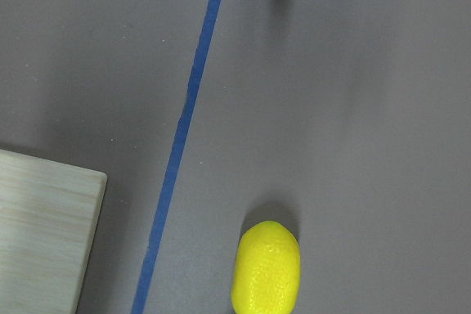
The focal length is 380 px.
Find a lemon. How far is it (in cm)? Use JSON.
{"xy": [266, 271], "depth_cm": 28.9}
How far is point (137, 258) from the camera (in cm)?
32.0
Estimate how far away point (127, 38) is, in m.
0.319
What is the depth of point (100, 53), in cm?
31.8
